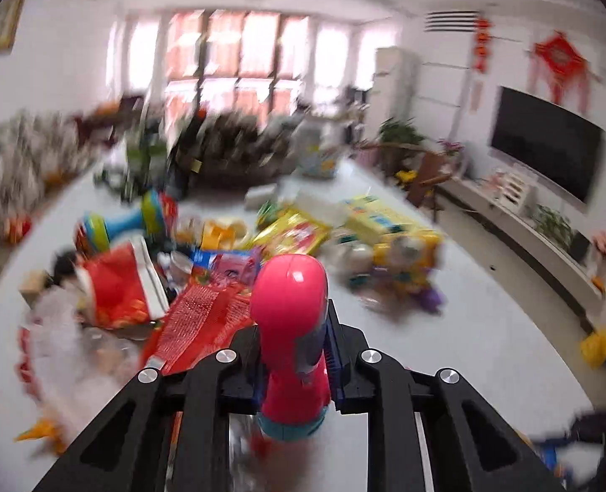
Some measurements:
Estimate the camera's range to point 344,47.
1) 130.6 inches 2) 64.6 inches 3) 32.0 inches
1)
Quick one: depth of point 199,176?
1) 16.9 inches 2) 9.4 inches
1)
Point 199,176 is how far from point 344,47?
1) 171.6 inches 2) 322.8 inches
1)
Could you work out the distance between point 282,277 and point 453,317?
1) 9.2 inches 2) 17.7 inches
1)
